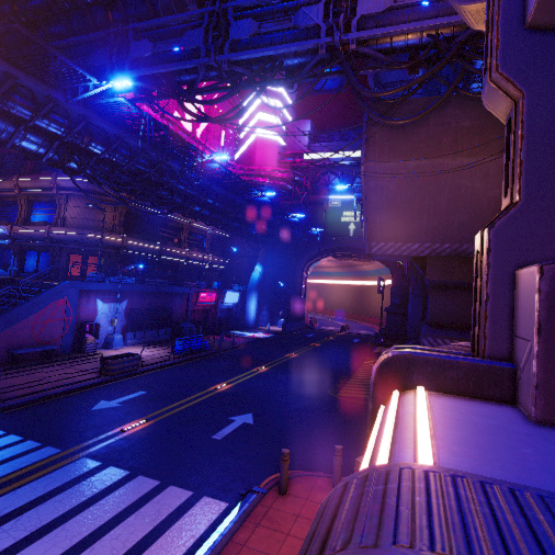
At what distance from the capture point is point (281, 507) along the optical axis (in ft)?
28.4

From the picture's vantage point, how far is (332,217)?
47318 millimetres

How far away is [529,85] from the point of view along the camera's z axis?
6.67 ft

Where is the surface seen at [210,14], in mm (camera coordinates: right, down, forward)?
(-2733, -10734, 14063)

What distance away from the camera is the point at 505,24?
2.10 metres

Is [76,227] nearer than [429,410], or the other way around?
[429,410]

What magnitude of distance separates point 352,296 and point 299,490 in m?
69.5

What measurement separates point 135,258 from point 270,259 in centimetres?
1809

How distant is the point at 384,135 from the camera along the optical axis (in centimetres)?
1449

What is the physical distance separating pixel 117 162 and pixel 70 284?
9435 millimetres

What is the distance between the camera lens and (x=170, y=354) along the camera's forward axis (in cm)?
2345

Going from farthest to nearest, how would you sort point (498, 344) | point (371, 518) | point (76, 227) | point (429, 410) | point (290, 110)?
point (290, 110) > point (76, 227) > point (498, 344) > point (429, 410) > point (371, 518)

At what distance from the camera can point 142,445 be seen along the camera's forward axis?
38.6ft

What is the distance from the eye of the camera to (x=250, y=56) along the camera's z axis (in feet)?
43.4

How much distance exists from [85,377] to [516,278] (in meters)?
20.2

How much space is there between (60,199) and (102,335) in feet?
46.8

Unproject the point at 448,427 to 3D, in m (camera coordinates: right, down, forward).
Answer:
(0.73, 0.64, 1.49)

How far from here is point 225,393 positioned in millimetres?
17942

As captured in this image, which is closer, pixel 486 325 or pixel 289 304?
pixel 486 325

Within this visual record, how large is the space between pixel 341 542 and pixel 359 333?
5028cm

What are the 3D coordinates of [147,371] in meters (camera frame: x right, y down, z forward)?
(-7.47, 5.38, 20.81)

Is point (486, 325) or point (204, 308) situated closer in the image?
point (486, 325)

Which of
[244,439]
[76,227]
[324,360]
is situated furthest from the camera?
[76,227]
